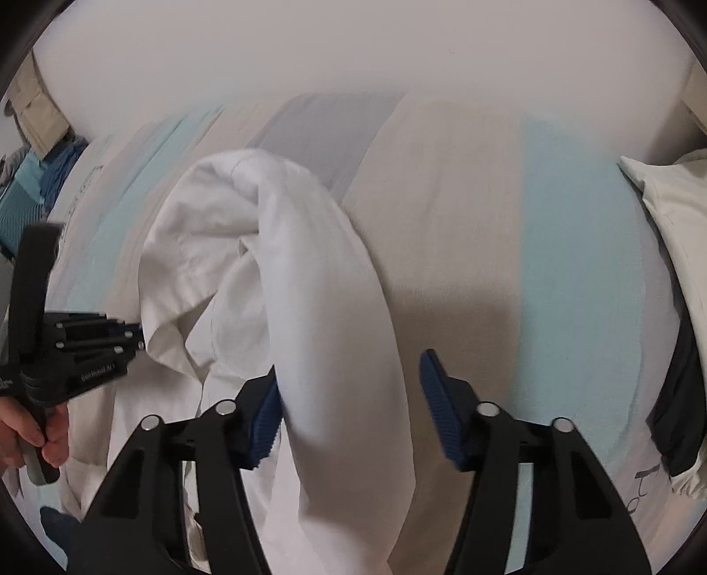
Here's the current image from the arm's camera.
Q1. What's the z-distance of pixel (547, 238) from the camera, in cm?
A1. 17.7 cm

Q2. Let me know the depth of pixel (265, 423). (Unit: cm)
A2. 8.2 cm

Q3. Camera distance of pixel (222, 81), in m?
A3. 0.307 m

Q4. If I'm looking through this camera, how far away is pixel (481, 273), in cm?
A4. 17.8 cm

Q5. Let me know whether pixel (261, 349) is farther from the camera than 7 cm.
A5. Yes

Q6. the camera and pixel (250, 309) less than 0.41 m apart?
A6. Yes

